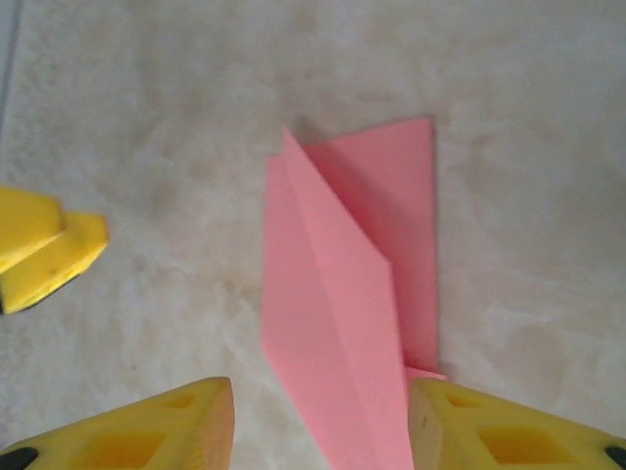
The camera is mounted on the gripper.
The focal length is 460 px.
Is the plane @ (348,282) less than 50 cm away from where the picture was taken? (yes/no) Yes
What distance is point (304,311) from the camera at? Roughly is fine. Reply in plain English. The camera is 22 cm from point (304,311).
Camera-to-point (71,439) range? Roughly is fine. Reply in plain English. About 7 cm.
